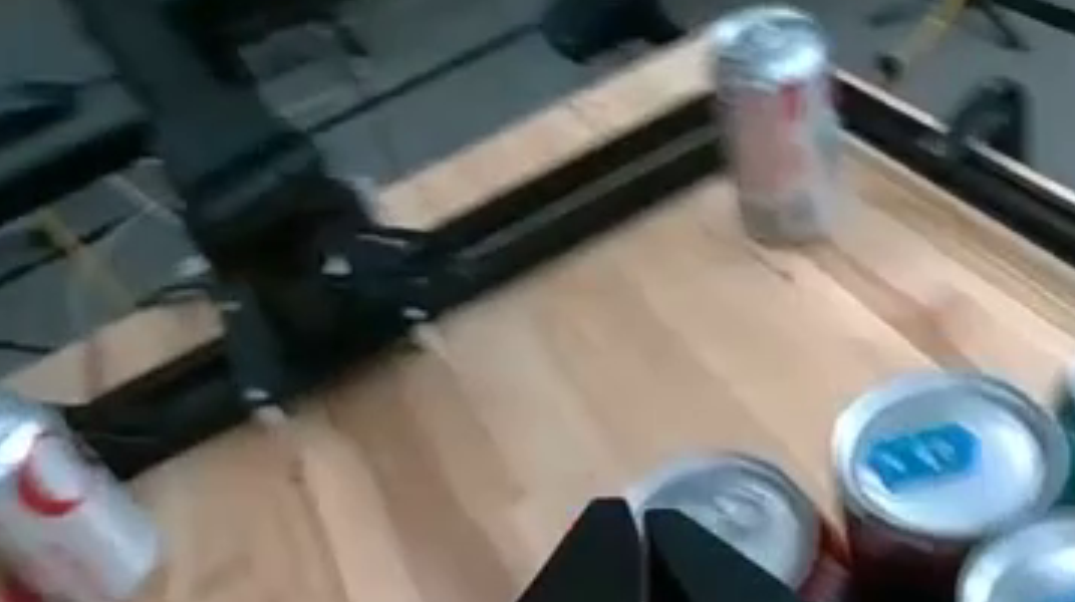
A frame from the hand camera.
width of the silver can located at (x=766, y=40)	64 mm
the silver can located at (x=766, y=40) distance from lens	522 mm
physical length of the silver can located at (x=766, y=40)	134 mm
